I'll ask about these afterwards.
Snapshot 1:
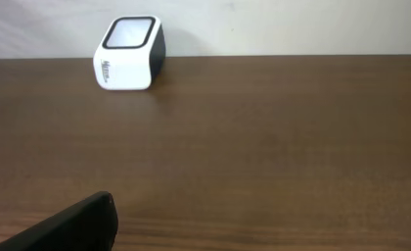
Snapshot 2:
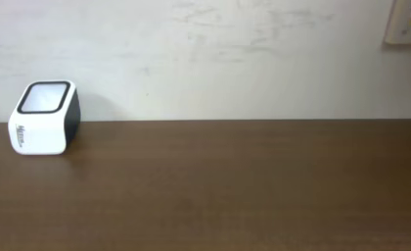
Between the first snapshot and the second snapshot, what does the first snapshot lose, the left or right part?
right
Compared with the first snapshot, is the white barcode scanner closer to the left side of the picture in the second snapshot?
yes
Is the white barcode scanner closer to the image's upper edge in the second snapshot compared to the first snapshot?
no
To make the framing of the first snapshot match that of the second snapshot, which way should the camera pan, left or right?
right
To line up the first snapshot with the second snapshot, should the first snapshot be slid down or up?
down
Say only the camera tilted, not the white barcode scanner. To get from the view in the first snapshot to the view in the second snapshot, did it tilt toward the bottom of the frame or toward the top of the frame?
toward the top of the frame
